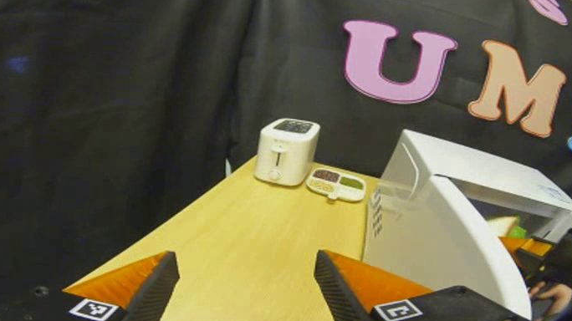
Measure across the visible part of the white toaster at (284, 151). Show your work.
Actual size ~ 13.8 cm
Opposite edges: (258, 147), (314, 156)
Size in the image = sqrt((314 - 258)**2 + (156 - 147)**2) = 57 px
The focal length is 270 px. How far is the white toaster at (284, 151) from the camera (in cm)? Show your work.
Depth = focal length * actual size / size in the image = 270 * 13.8 / 57 = 65.4 cm
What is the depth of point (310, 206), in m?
0.60
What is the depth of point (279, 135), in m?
0.61
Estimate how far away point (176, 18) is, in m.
0.58
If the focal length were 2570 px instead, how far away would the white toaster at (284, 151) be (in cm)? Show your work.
Depth = focal length * actual size / size in the image = 2570 * 13.8 / 57 = 622.2 cm
